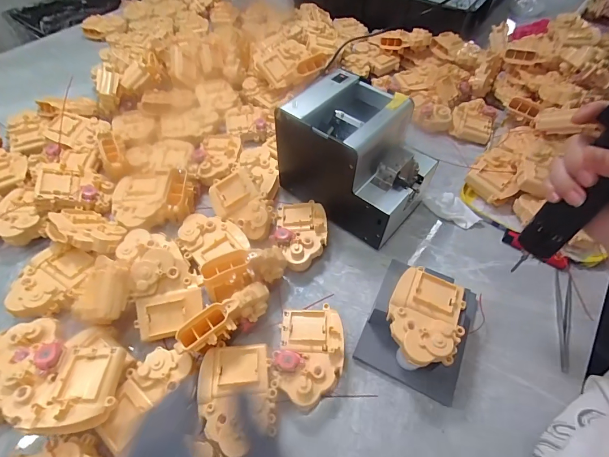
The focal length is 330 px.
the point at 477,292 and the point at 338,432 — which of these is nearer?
the point at 338,432

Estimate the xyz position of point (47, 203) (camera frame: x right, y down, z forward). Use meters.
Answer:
(-0.343, -0.034, 0.438)

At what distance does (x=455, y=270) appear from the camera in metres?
0.435

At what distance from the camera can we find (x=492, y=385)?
35.1 centimetres

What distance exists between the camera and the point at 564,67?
543mm

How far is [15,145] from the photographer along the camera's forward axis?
535 mm

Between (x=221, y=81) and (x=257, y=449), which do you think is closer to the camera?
(x=257, y=449)

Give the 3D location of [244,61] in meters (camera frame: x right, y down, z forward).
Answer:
(-0.115, -0.322, 0.632)

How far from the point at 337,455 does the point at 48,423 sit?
0.832 feet

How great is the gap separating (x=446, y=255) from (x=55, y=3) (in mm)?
1535

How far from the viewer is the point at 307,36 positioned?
2.025ft

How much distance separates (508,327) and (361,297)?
17.5cm

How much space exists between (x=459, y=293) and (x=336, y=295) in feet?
0.463

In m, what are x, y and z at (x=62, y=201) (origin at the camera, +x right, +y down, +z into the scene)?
(-0.328, -0.036, 0.445)

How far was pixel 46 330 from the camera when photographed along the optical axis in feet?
1.157

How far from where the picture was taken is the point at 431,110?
22.92 inches

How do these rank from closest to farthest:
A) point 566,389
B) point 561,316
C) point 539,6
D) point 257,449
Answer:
point 257,449
point 566,389
point 561,316
point 539,6

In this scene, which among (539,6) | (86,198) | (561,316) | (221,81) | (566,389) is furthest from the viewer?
(539,6)

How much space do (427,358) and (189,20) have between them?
2.950 ft

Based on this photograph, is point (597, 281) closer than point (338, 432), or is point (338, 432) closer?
point (338, 432)

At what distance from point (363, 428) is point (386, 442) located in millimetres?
24

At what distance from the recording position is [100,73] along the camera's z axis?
0.540m

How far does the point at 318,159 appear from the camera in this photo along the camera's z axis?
45.6cm
